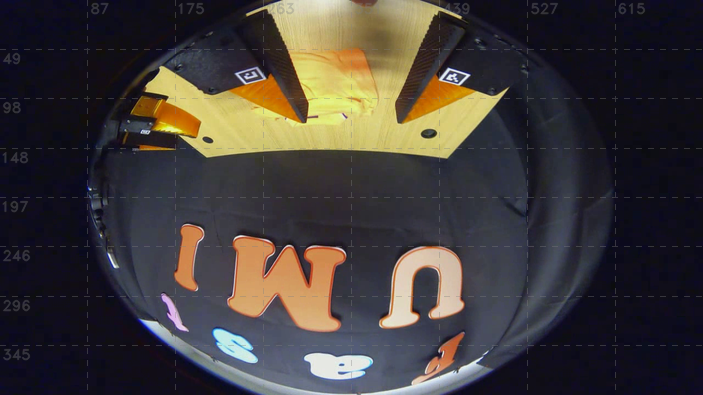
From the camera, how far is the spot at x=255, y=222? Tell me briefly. About 50.6 centimeters from the camera.
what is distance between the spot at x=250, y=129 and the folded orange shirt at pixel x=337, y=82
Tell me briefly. About 36.9 centimeters.
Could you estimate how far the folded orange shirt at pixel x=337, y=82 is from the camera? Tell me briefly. 33.5 centimeters or so.
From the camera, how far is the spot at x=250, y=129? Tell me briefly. Depth: 51.1 centimeters.
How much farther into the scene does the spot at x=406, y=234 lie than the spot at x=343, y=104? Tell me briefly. Around 10.5 centimeters deeper.
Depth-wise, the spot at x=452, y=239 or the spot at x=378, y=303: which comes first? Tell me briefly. Should be the spot at x=378, y=303.
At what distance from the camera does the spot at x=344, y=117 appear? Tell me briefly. It's about 46.1 centimeters away.
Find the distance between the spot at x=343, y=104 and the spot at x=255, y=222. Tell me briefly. Somewhere around 48.3 centimeters.
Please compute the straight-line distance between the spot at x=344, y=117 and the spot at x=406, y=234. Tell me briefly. ~43.9 centimeters
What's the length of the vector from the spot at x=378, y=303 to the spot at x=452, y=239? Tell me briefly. ~33.8 centimeters
